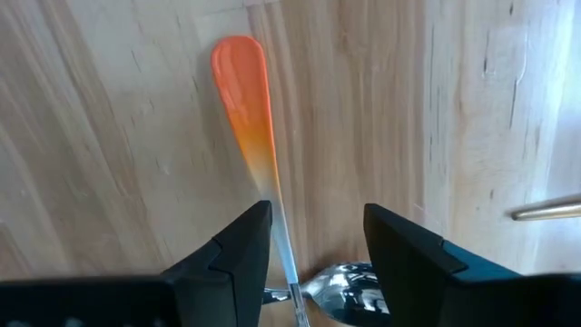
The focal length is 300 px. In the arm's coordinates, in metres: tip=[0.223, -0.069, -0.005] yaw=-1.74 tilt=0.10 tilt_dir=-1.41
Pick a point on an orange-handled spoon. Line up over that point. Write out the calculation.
Orange-handled spoon: at (251, 136)
Spot straight below the gripper: (319, 200)
Error right in the image ≈ -0.026 m
Error up in the image ≈ 0.028 m
Image right, in the arm's axes = (cos(yaw), sin(yaw)) = (cos(-1.74), sin(-1.74)) = (-0.168, -0.986)
Image up, in the arm's axes = (-sin(yaw), cos(yaw)) = (0.986, -0.168)
Move = error right × image right + error up × image up = -0.026 × (-0.168, -0.986) + 0.028 × (0.986, -0.168) = (0.032, 0.021) m
Target = tip + move = (0.223, -0.069) + (0.032, 0.021) = (0.255, -0.048) m
Length of the move = √(0.032² + 0.021²) = 0.038 m
Lined up before the move (within 0.02 m)? 0.038 ≥ 0.02, so no
